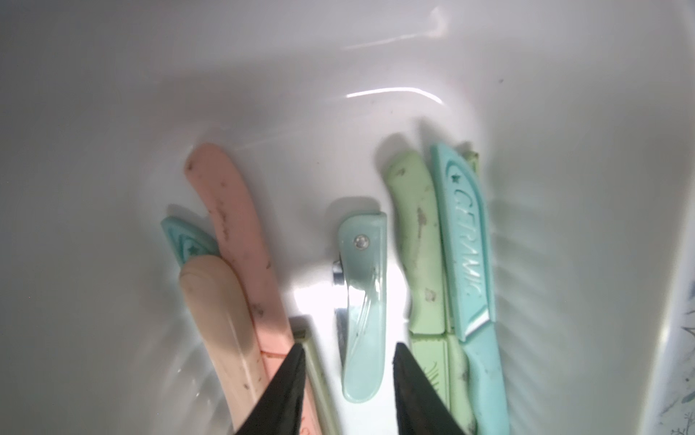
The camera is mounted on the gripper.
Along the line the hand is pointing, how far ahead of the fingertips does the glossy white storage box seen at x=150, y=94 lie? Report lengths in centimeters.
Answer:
3.6 centimeters or so.
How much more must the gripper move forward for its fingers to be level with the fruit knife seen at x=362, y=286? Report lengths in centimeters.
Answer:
Still 2.7 centimeters.
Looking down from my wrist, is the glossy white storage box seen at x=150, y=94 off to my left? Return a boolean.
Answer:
True
